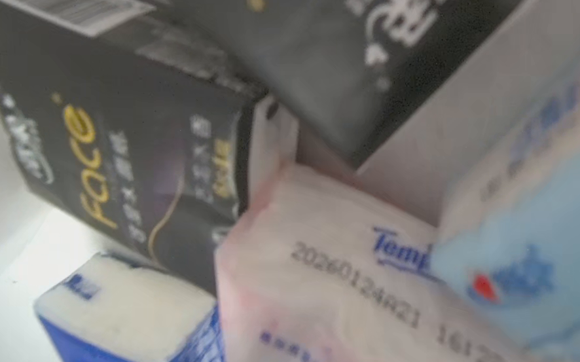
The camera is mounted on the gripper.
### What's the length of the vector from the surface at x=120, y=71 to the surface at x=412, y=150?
roughly 5.0 cm

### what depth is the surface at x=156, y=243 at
roughly 8.6 cm

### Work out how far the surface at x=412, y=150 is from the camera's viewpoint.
roughly 7.6 cm

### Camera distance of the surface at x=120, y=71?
roughly 6.8 cm

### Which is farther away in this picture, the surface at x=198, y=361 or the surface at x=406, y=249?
the surface at x=198, y=361

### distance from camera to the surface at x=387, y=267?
roughly 7.4 cm

